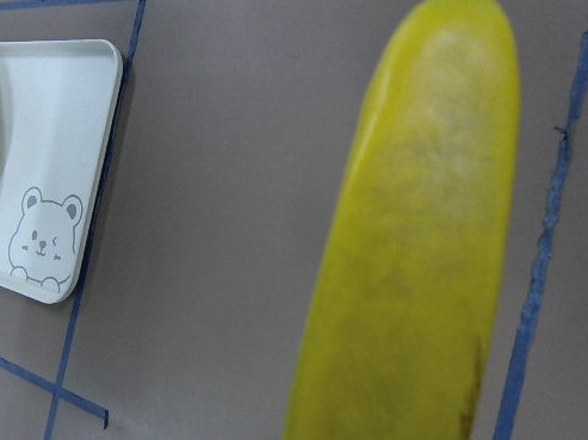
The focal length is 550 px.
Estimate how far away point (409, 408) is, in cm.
11.6
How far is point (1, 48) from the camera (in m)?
0.65
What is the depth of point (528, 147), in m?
0.34
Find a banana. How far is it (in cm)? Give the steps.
Location: (398, 330)
Edges: (325, 252), (499, 289)
Size in the image = sqrt((499 - 325)**2 + (289 - 252)**2) = 178 px
Physical size ~ 4.0 cm
Depth = focal length * physical size / size in the image = 550 * 4.0 / 178 = 12.4 cm
